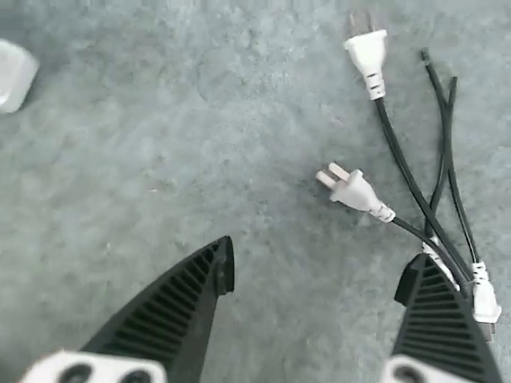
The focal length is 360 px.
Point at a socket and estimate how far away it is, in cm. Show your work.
Location: (14, 76)
Endpoints: (19, 45), (19, 108)
Size in the image = 108 - 45 = 63 px
True size ≈ 3.2 cm
Depth = focal length * true size / size in the image = 360 * 3.2 / 63 = 18.3 cm
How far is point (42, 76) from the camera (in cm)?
20.0
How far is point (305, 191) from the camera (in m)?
0.231
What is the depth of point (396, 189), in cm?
24.4
